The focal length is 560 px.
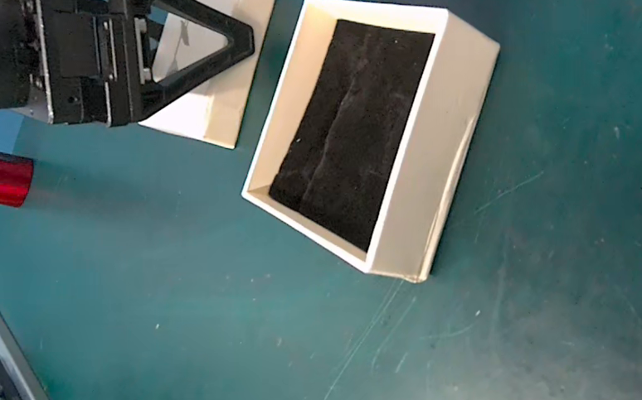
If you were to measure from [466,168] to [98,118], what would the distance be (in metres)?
0.17

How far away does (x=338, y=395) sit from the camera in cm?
22.7

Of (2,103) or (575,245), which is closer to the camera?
(575,245)

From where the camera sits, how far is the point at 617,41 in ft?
0.53

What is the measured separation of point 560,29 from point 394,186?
0.08 m

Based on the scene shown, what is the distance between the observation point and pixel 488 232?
18.6 cm

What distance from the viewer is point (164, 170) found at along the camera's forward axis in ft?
1.27

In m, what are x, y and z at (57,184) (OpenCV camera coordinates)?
(-0.224, -0.015, 0.541)

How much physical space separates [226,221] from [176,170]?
0.07m

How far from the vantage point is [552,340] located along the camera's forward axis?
161mm

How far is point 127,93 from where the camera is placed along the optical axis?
10.67 inches

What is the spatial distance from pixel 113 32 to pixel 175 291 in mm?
141

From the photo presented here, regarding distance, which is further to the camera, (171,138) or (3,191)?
(3,191)

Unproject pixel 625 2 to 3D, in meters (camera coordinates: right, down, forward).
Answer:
(0.097, -0.059, 0.161)

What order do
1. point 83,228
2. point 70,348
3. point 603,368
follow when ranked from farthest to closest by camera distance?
point 83,228 > point 70,348 > point 603,368

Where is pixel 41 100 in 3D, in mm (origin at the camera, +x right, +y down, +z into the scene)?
(-125, -44, 283)

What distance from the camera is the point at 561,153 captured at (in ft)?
0.56

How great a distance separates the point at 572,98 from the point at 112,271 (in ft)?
1.10

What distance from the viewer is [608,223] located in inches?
6.05

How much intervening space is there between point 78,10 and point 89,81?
1.42 inches

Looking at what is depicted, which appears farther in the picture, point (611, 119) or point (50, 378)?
point (50, 378)

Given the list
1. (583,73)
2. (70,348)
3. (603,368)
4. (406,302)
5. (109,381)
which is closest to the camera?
(603,368)

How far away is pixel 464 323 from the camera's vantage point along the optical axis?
18.7 cm
